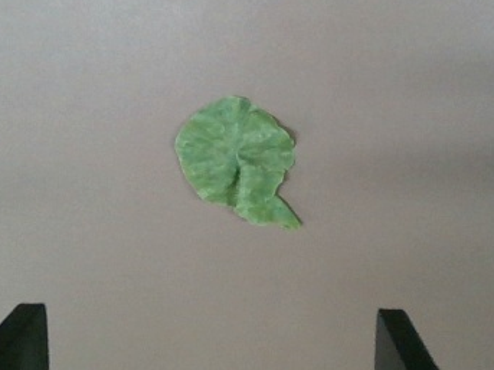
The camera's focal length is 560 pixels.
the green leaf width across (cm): 11
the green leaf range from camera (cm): 55
